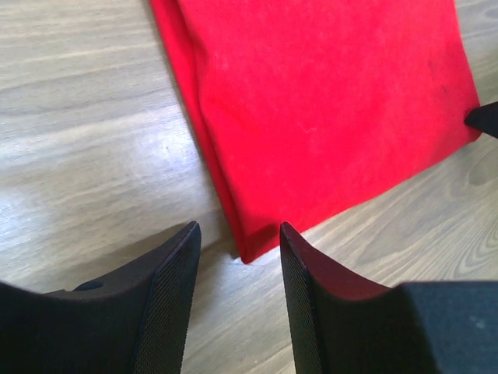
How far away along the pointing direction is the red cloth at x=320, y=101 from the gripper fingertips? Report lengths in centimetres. 8 cm
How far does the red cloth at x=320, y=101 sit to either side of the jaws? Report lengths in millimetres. Right by 48 mm
